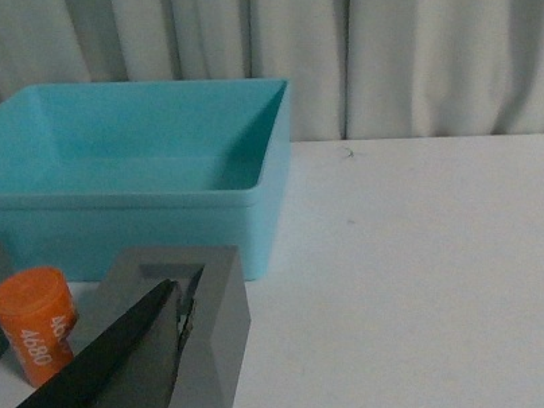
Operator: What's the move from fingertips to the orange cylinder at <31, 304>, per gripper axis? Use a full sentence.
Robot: In the tool frame, the orange cylinder at <31, 304> is offset from the fingertips by 21.0 centimetres to the left, 18.9 centimetres down and 18.3 centimetres forward.
